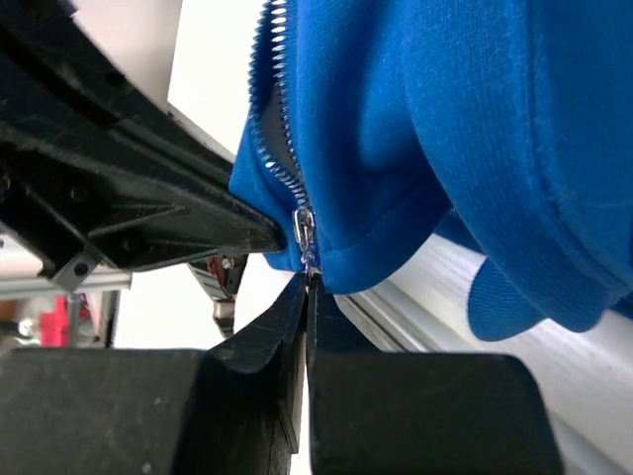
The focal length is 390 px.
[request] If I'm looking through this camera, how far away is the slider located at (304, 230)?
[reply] 132 millimeters
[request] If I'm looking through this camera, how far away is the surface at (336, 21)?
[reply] 85 millimeters
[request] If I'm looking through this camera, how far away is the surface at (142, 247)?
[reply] 171 millimeters
